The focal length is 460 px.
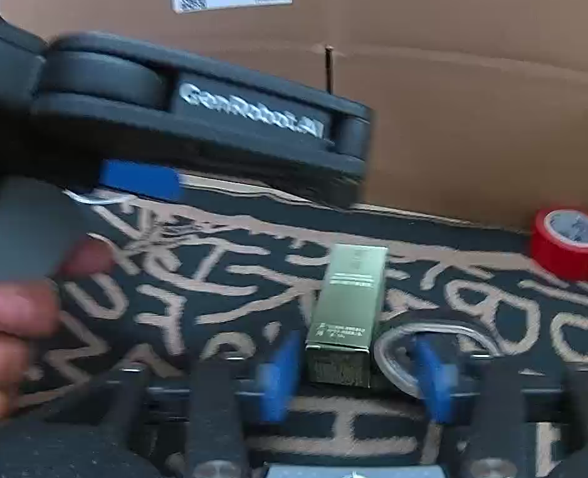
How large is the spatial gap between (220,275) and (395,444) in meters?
0.119

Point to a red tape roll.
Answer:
[573, 244]

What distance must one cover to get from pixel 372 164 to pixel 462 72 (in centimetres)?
8.4

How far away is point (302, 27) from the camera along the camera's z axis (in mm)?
263

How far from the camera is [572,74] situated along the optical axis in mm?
220

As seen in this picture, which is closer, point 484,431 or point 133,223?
point 484,431

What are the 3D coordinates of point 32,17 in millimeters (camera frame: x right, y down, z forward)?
(-234, -187, 334)

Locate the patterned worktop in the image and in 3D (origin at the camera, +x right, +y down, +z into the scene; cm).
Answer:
(235, 263), at (-3.0, 1.2, 23.9)

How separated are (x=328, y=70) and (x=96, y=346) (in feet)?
0.657

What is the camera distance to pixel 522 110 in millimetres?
243

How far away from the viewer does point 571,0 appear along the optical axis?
197 millimetres

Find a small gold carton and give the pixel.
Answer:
(348, 317)

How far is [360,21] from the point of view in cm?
24.9

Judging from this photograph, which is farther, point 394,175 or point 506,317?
point 394,175

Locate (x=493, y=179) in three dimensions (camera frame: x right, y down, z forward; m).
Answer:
(0.122, -0.037, 0.272)

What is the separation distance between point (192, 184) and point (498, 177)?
0.198 m

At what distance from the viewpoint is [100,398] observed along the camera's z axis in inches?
3.35

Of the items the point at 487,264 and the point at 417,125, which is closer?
the point at 487,264

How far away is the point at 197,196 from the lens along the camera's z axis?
0.980 ft

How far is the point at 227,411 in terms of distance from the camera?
0.078 metres
